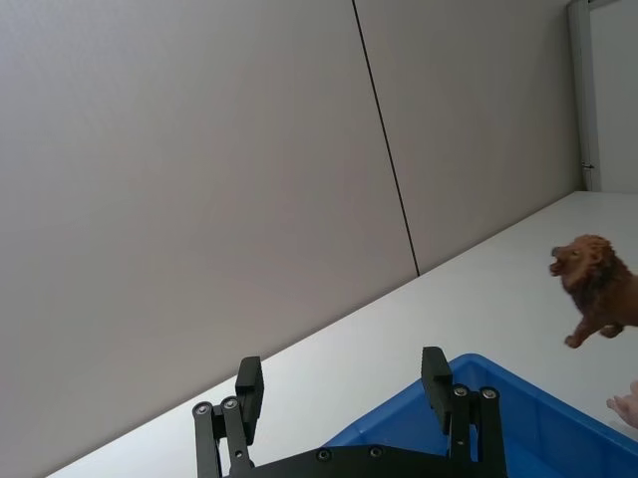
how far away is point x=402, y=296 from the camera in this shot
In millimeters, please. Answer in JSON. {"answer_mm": 616}
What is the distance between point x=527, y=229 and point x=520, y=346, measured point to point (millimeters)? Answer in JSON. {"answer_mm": 334}
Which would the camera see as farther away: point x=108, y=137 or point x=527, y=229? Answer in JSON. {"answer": "point x=527, y=229"}
